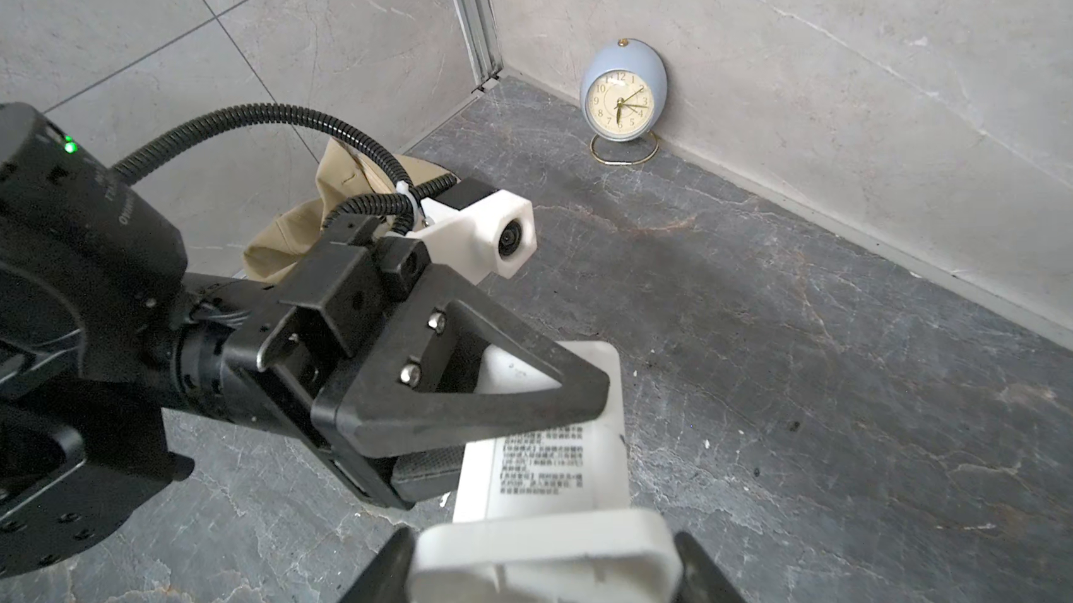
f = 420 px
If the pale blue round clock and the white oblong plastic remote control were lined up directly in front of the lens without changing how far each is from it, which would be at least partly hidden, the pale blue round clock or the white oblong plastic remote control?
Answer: the pale blue round clock
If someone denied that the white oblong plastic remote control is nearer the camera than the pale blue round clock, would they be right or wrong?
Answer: wrong
